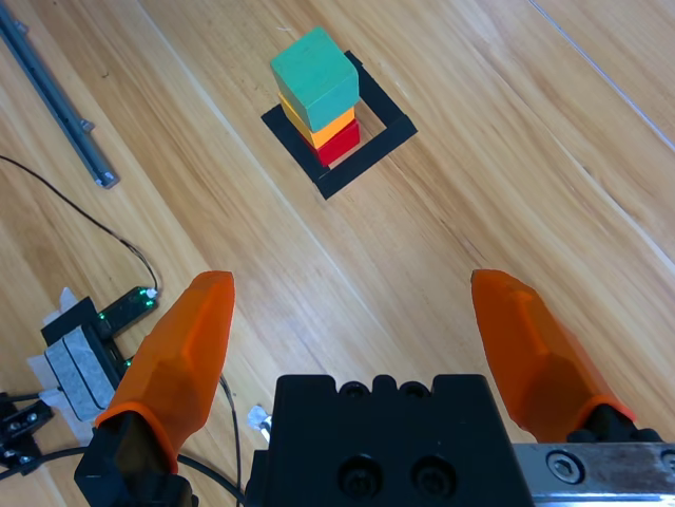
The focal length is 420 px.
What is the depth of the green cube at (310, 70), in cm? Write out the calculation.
Real size ≈ 5.1 cm
Endpoints: (292, 45), (342, 112)
Size in the image = √((342 − 292)² + (112 − 45)²) = 84 px
Depth = focal length × real size / size in the image = 420 × 5.1 / 84 = 25.5 cm
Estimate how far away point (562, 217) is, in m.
0.34
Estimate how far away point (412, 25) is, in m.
0.38
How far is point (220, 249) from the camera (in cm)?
37.2
